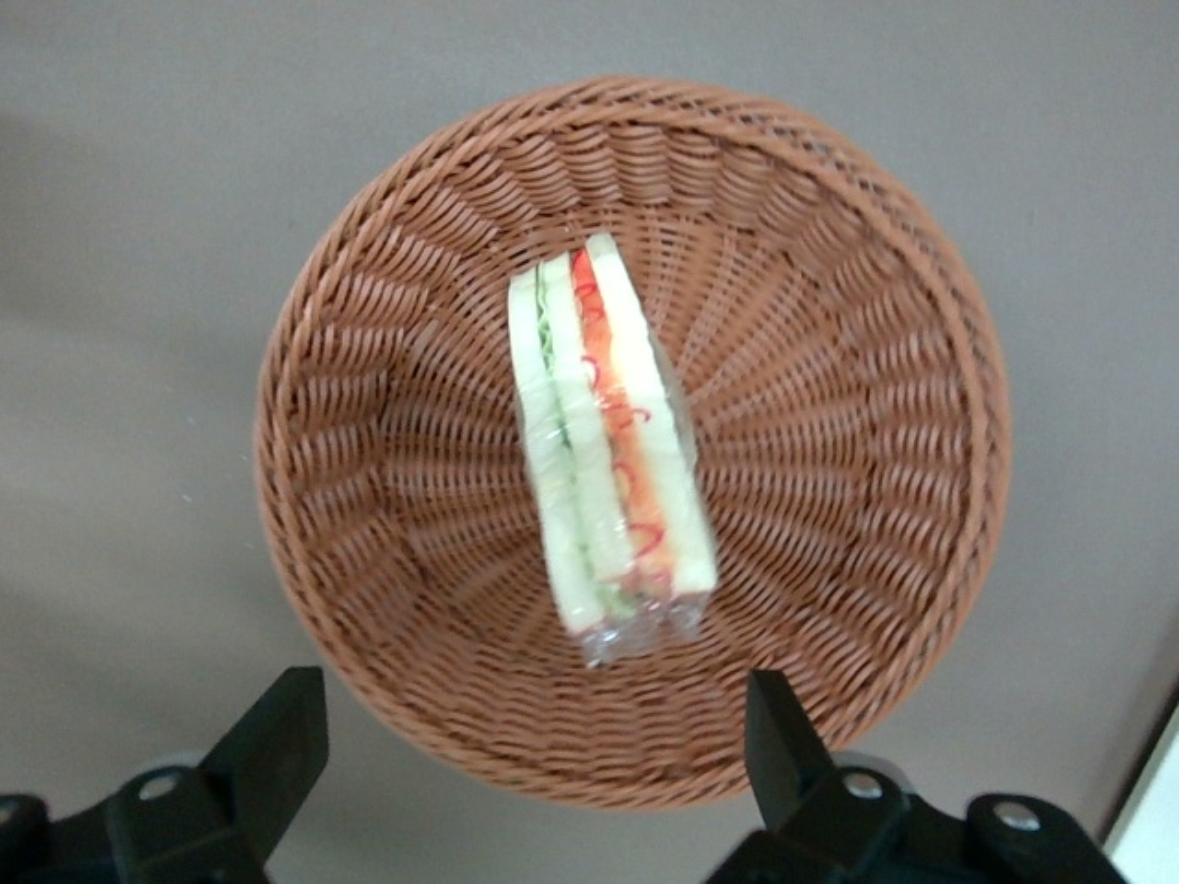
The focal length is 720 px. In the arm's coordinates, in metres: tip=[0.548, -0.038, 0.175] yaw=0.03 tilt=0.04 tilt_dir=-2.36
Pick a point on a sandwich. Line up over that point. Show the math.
Sandwich: at (608, 463)
Going straight down, the gripper lands at: (556, 601)
Error right in the image: about 0.016 m
Error up in the image: about 0.037 m
Image right, in the arm's axes = (cos(yaw), sin(yaw)) = (cos(0.03), sin(0.03)) = (1.000, 0.030)
Image up, in the arm's axes = (-sin(yaw), cos(yaw)) = (-0.030, 1.000)
Move = error right * image right + error up * image up = 0.016 * (1.000, 0.030) + 0.037 * (-0.030, 1.000) = (0.015, 0.037) m
New position = tip + move = (0.548, -0.038) + (0.015, 0.037) = (0.563, -0.001) m
Distance to move = sqrt(0.015^2 + 0.037^2) = 0.040 m
Lined up already (within 0.02 m)? 0.040 >= 0.02, so no
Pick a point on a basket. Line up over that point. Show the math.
Basket: at (829, 369)
Going straight down, the gripper lands at: (556, 601)
Error right in the image: about 0.111 m
Error up in the image: about 0.058 m
Image right, in the arm's axes = (cos(yaw), sin(yaw)) = (cos(0.03), sin(0.03)) = (1.000, 0.030)
Image up, in the arm's axes = (-sin(yaw), cos(yaw)) = (-0.030, 1.000)
Move = error right * image right + error up * image up = 0.111 * (1.000, 0.030) + 0.058 * (-0.030, 1.000) = (0.109, 0.061) m
New position = tip + move = (0.548, -0.038) + (0.109, 0.061) = (0.657, 0.023) m
Distance to move = sqrt(0.109^2 + 0.061^2) = 0.125 m
Lined up already (within 0.02 m)? 0.125 >= 0.02, so no
